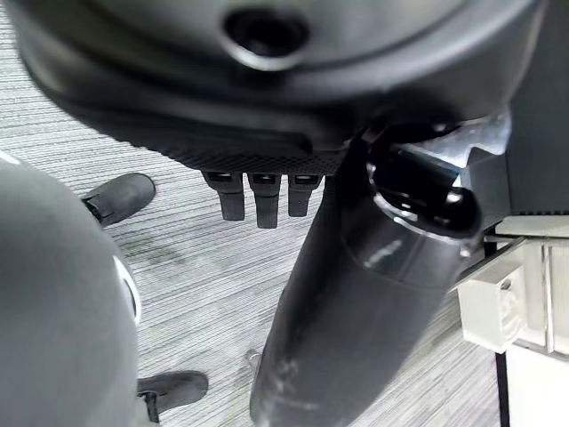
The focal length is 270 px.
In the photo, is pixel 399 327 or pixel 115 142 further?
pixel 115 142

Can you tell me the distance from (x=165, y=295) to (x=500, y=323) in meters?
1.063

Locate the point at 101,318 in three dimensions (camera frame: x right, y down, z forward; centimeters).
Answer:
(-9.9, 4.8, 13.6)

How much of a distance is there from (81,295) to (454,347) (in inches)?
48.63

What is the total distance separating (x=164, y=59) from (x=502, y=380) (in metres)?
1.648

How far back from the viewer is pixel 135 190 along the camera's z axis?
1.503 feet

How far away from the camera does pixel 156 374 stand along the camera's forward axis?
1.780 feet

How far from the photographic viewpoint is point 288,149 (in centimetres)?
6.5

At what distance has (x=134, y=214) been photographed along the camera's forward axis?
503 mm

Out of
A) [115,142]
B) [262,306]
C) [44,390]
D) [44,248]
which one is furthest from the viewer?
[262,306]

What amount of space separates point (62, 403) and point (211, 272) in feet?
1.584

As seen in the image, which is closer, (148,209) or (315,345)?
(315,345)

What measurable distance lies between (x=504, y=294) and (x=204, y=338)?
97.9cm

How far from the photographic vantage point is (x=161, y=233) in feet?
1.728

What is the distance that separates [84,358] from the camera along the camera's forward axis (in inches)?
4.81

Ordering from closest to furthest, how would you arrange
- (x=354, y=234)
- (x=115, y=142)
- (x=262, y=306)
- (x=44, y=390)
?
(x=354, y=234), (x=44, y=390), (x=115, y=142), (x=262, y=306)

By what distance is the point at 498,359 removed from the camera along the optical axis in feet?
3.882

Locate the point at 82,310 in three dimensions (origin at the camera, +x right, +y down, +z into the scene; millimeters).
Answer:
(-102, 41, 128)

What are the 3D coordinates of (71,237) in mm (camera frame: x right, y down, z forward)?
(-122, 8, 146)

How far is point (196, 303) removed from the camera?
57.2 centimetres

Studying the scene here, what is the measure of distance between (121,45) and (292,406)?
0.092m

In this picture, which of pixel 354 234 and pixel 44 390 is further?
pixel 44 390

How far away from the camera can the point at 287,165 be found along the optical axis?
0.254 ft
